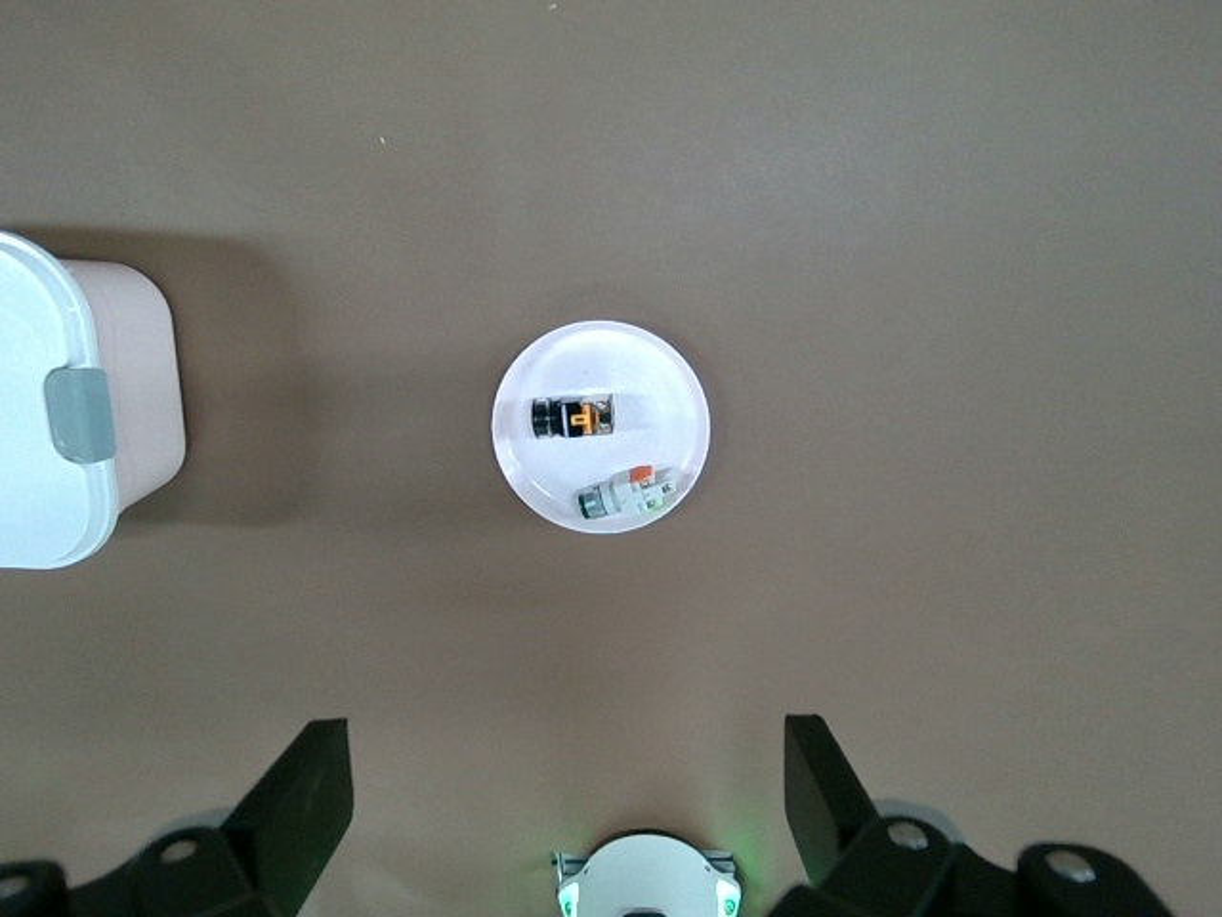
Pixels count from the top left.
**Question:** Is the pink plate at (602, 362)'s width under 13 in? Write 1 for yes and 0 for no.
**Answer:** 1

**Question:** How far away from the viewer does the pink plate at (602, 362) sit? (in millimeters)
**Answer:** 625 mm.

